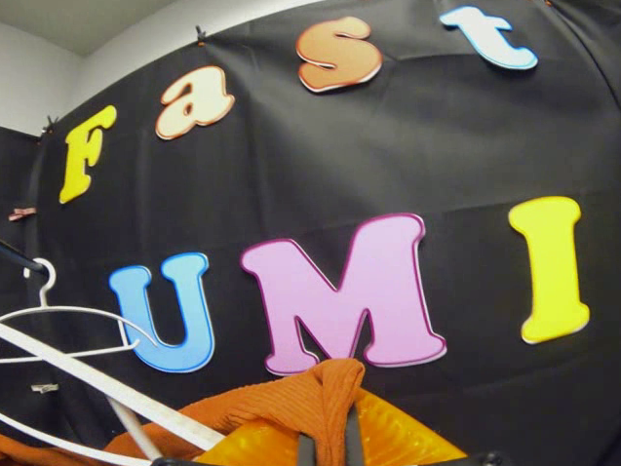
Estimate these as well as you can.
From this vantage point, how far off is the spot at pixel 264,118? It's 0.615 metres away.
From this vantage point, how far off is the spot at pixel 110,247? It's 0.674 metres away.
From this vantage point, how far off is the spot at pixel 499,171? It's 0.475 metres away.
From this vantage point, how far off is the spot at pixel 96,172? It's 0.730 metres away.
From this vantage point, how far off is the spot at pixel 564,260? It's 0.419 metres away.
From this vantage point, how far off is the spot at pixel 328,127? It's 0.577 metres away.
